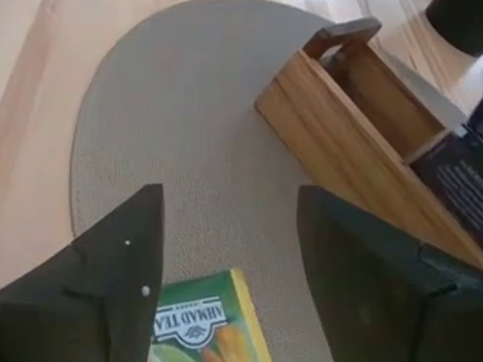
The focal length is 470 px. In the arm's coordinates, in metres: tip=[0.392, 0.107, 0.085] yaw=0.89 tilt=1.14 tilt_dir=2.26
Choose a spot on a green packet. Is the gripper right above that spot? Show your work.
Green packet: pixel (207, 339)
Where the gripper would land: (114, 336)
Gap right in the picture ≈ 0.035 m
Gap up in the picture ≈ 0.001 m
Picture right, in the arm's axes = (cos(yaw), sin(yaw)) = (cos(0.89), sin(0.89)) = (0.629, 0.777)
Picture up, in the arm's axes = (-sin(yaw), cos(yaw)) = (-0.777, 0.629)
Move = gap right × picture right + gap up × picture up = 0.035 × (0.629, 0.777) + 0.001 × (-0.777, 0.629) = (0.021, 0.028) m
New position = tip + move = (0.392, 0.107) + (0.021, 0.028) = (0.413, 0.135) m
Distance to move = √(0.021² + 0.028²) = 0.035 m
Lined up (within 0.02 m)? 0.035 ≥ 0.02, so no
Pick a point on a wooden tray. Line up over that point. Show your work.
Wooden tray: pixel (339, 107)
Where the gripper would land: (114, 336)
Gap right in the picture ≈ 0.095 m
Gap up in the picture ≈ 0.114 m
Picture right, in the arm's axes = (cos(yaw), sin(yaw)) = (cos(0.89), sin(0.89)) = (0.629, 0.777)
Picture up, in the arm's axes = (-sin(yaw), cos(yaw)) = (-0.777, 0.629)
Move = gap right × picture right + gap up × picture up = 0.095 × (0.629, 0.777) + 0.114 × (-0.777, 0.629) = (-0.029, 0.146) m
New position = tip + move = (0.392, 0.107) + (-0.029, 0.146) = (0.363, 0.253) m
Distance to move = √((-0.029)² + 0.146²) = 0.149 m
Lined up to begin with (within 0.02 m)? 0.149 ≥ 0.02, so no
